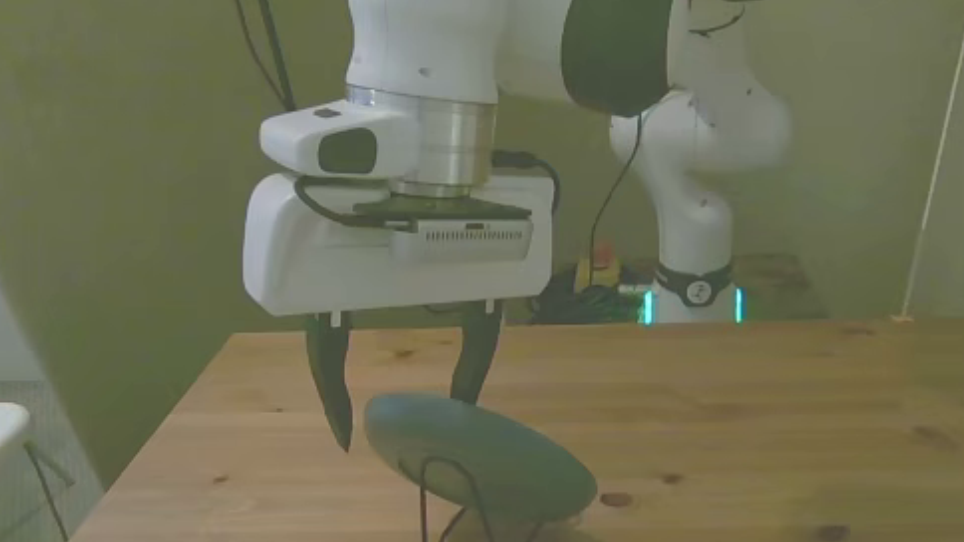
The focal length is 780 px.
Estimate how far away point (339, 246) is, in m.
0.45
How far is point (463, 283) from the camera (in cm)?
50.4
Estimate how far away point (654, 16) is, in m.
0.45
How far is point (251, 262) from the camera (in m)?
0.43
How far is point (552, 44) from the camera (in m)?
0.46
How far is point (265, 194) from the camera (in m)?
0.42
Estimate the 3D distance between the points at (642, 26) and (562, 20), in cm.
4.7
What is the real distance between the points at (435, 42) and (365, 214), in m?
0.10
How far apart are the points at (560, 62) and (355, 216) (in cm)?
15.3
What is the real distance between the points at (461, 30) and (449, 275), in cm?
14.5
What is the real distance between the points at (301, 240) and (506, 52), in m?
0.17
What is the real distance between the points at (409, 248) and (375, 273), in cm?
2.6
